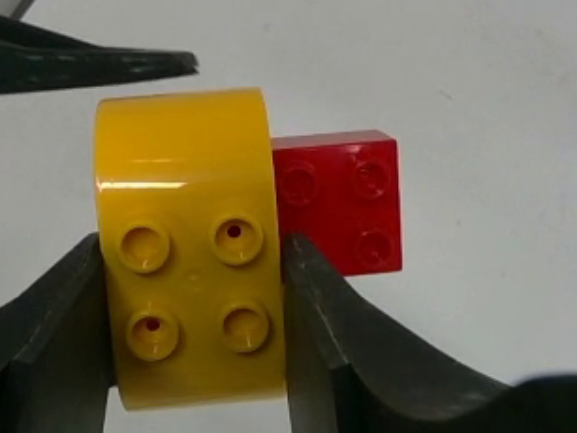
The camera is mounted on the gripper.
Where is the red lego at pixel <339, 179> relative to the yellow lego at pixel <183, 160> in the image, left or right?
Answer:
right
Is the yellow lego at pixel <183, 160> narrow enough to grasp if the fingers open to 0.07 m?
Answer:
yes
